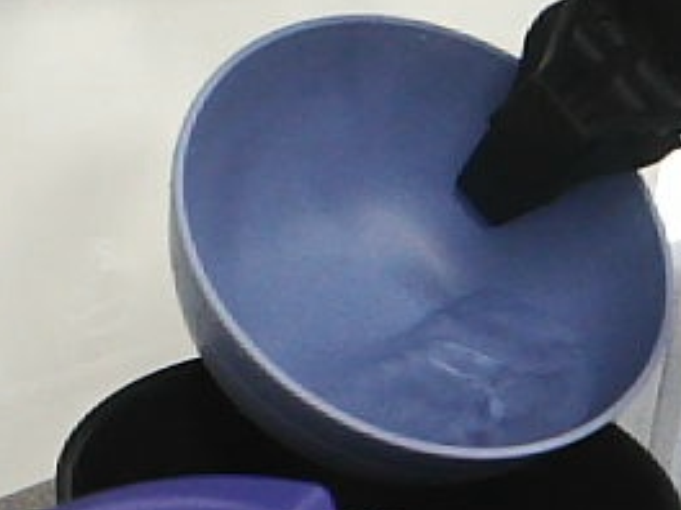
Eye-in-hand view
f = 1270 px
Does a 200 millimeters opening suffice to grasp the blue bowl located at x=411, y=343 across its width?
Yes.
